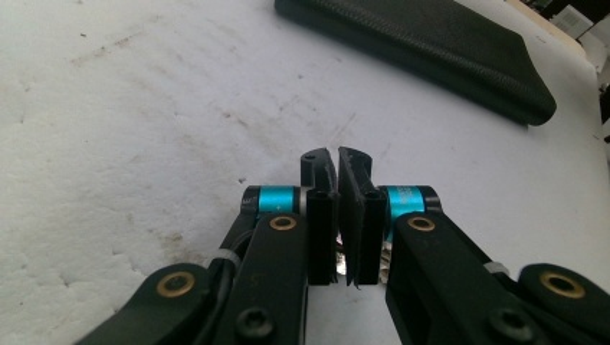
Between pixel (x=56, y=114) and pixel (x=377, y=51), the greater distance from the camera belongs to pixel (x=377, y=51).
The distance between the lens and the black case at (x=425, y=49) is 18.3 cm.
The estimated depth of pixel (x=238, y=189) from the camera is 11.6 cm.
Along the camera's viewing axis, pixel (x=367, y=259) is 8.1 cm out.
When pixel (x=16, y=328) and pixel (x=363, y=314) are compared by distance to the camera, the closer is pixel (x=16, y=328).
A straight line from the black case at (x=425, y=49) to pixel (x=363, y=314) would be 15.2 cm long.
